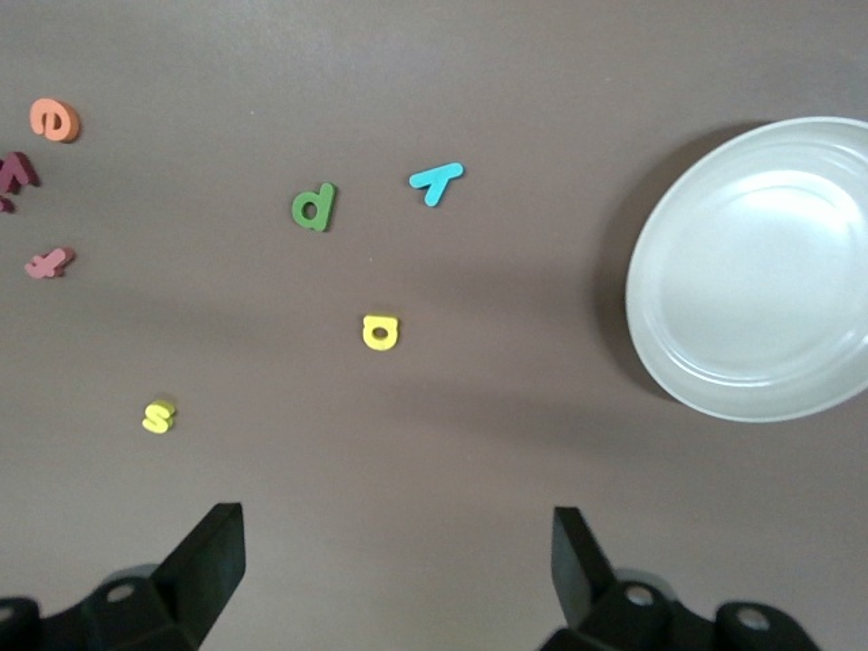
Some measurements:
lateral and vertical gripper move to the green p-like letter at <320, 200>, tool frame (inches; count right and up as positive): (-2.5, 4.8)
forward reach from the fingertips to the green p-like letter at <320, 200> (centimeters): 19.8
